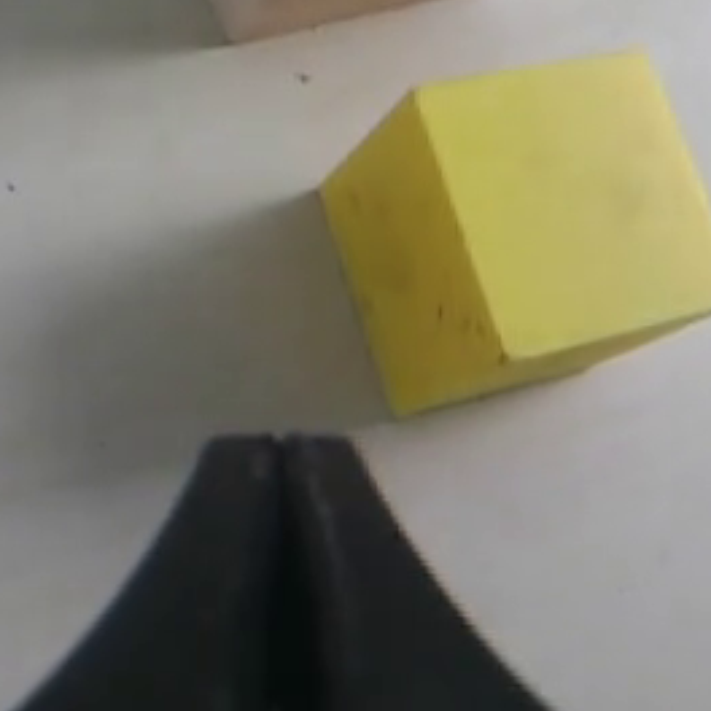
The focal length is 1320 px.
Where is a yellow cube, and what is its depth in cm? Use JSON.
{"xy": [526, 227], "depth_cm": 26.8}
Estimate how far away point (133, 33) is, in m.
0.327
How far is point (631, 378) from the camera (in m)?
0.335
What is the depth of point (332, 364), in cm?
31.1
